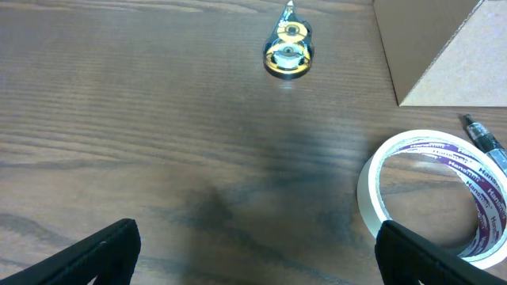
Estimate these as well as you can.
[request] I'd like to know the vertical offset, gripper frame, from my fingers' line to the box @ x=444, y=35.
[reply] 6.3 centimetres up
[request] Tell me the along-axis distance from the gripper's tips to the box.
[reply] 10.1 centimetres
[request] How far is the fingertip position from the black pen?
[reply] 20.4 centimetres
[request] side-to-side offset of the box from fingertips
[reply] 11.8 centimetres right
